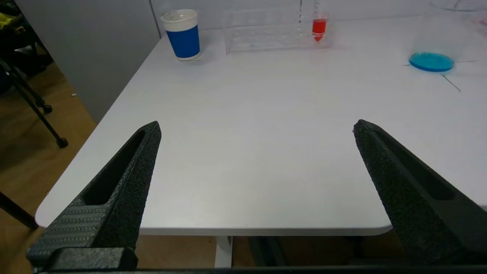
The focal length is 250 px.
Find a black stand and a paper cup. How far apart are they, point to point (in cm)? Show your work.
Black stand: at (17, 213), depth ≈ 110.9 cm
Paper cup: at (180, 20), depth ≈ 49.7 cm
Offset in the image plane ≈ 107.2 cm
Depth offset = 110.9 - 49.7 = 61.2 cm
Straight-line distance = sqrt(offset in the image plane^2 + depth offset^2) = sqrt(107.2^2 + 61.2^2) = 123.4 cm
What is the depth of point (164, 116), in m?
0.417
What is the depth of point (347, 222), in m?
0.252
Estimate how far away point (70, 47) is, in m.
0.832
